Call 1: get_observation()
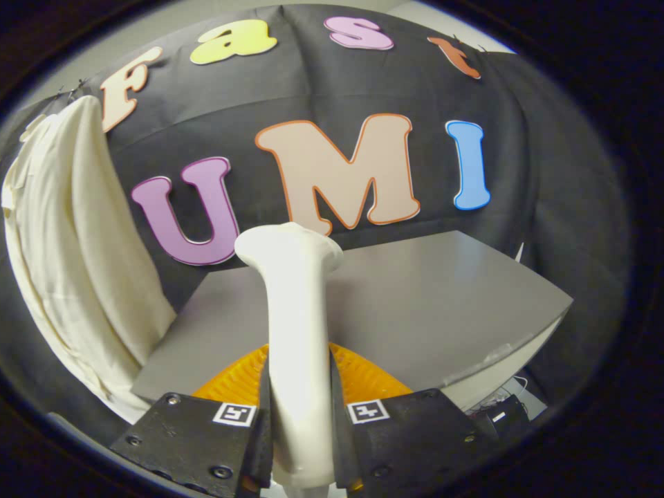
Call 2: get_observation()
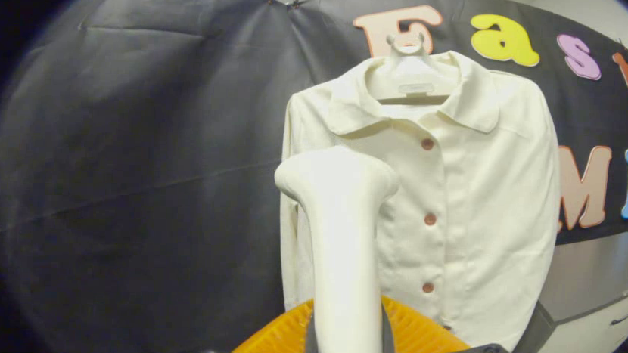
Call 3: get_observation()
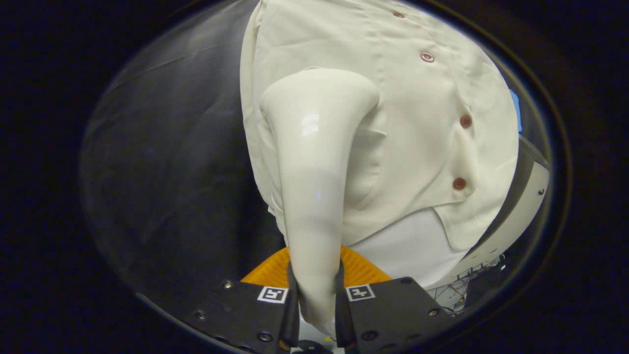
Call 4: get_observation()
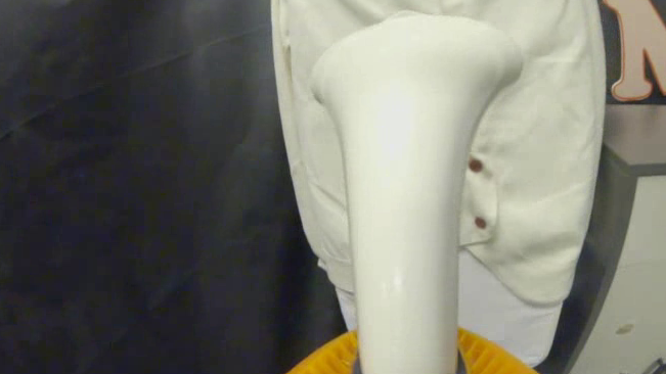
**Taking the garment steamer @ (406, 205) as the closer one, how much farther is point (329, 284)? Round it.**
61 cm behind.

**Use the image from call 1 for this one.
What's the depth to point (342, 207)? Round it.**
Around 50 cm.

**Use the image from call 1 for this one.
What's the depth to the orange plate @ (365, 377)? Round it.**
Depth: 9 cm.

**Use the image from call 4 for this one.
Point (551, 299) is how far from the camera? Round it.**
The camera is 33 cm from point (551, 299).

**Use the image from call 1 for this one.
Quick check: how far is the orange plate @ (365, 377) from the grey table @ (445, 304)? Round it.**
I'd say 18 cm.

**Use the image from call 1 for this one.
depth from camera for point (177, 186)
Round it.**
About 42 cm.

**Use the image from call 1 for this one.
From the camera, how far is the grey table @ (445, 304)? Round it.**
Looks like 23 cm.

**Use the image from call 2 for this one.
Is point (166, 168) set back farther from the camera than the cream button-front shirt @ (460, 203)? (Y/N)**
Y

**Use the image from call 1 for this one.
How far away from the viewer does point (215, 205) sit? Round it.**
I'd say 45 cm.

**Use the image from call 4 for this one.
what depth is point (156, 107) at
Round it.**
Depth: 49 cm.

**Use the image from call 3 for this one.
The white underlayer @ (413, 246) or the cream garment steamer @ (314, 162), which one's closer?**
The cream garment steamer sits closer.

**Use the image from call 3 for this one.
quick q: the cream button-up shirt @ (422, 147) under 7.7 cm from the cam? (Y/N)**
N

